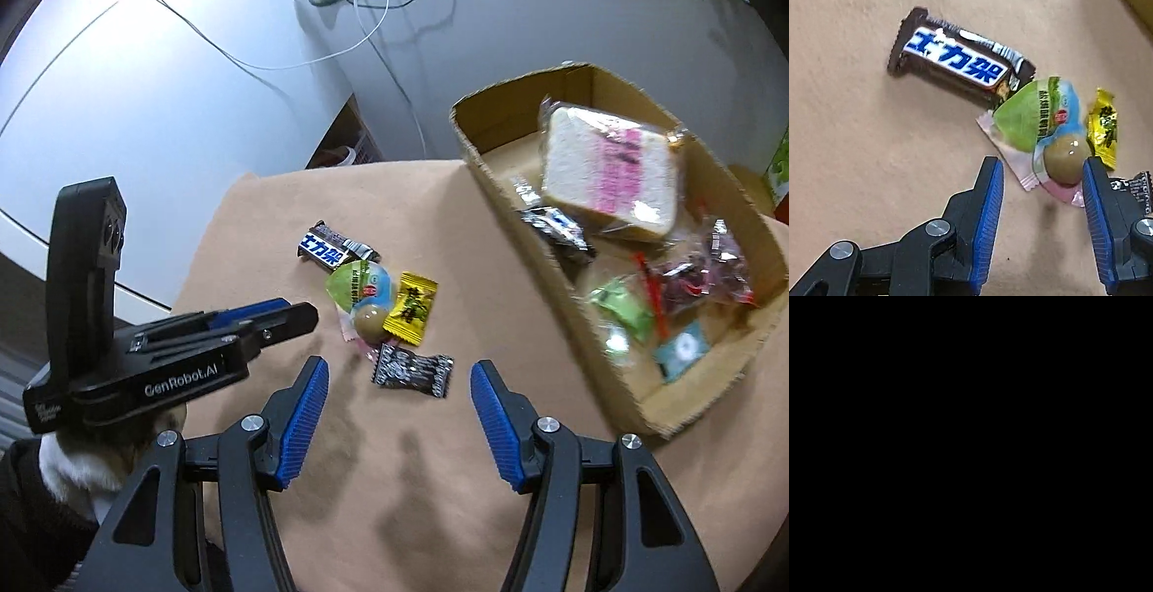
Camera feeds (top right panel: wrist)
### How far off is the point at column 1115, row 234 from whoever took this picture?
approximately 7.6 centimeters

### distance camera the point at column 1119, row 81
approximately 19.7 centimeters

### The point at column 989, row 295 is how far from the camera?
approximately 16.5 centimeters

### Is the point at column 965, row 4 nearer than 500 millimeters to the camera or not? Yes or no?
yes

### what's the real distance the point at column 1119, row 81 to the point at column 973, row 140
approximately 10.6 centimeters

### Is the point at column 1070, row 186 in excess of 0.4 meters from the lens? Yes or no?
no

